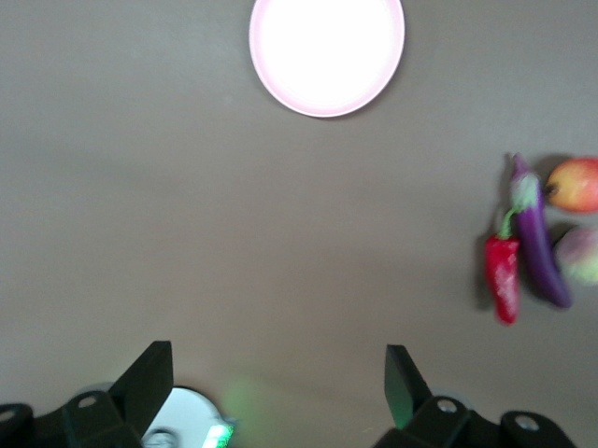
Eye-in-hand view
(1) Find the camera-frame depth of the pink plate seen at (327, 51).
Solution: 48.3 cm
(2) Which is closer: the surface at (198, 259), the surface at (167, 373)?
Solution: the surface at (167, 373)
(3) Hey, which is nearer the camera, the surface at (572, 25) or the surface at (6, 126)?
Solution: the surface at (572, 25)
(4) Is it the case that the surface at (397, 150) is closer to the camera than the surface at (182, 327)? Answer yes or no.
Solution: yes
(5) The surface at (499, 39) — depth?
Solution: 46.7 cm
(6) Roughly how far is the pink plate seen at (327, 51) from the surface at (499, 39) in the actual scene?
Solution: 22.4 cm
